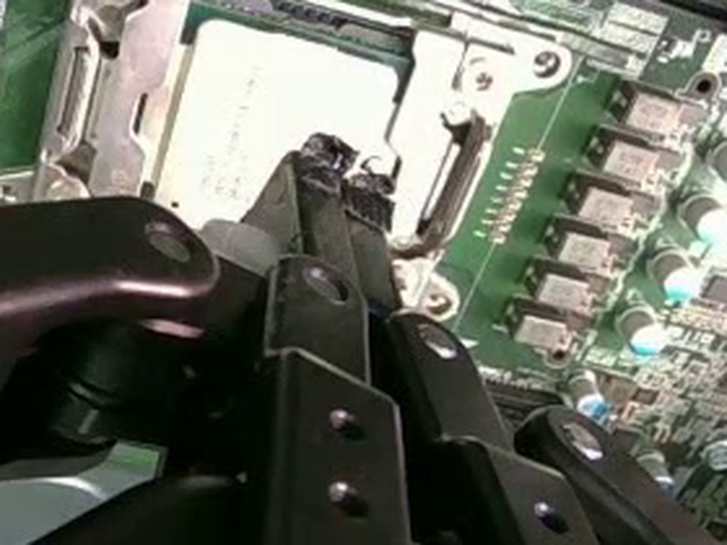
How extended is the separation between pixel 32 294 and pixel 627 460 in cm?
7.2

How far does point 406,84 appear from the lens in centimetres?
19.3

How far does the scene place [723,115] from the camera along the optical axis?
8.35 inches

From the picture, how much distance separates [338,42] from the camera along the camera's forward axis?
0.189m

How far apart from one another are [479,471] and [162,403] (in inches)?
1.33

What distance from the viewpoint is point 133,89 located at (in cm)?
18.6

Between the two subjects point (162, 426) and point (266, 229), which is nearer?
point (162, 426)

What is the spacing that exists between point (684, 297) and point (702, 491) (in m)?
0.066

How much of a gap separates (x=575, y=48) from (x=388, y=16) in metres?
0.037

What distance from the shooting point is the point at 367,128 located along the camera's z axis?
0.642ft

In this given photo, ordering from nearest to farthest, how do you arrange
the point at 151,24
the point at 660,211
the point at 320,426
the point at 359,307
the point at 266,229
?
the point at 320,426, the point at 359,307, the point at 266,229, the point at 151,24, the point at 660,211

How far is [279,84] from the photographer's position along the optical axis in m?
0.189

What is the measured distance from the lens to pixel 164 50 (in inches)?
7.20

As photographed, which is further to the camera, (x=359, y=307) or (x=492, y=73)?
(x=492, y=73)

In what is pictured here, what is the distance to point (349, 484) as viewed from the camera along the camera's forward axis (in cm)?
8.5

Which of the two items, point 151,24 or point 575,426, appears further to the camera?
point 151,24

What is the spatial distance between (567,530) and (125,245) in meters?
0.051

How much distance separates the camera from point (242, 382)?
0.105 m

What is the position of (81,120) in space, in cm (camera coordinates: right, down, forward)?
(-5.3, -2.9, 19.0)

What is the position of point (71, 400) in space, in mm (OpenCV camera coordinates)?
(-30, 13, 103)

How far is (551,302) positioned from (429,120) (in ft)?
0.166

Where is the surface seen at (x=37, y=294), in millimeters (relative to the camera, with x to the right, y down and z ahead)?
(-30, 2, 91)

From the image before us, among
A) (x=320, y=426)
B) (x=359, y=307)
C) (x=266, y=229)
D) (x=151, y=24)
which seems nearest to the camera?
(x=320, y=426)
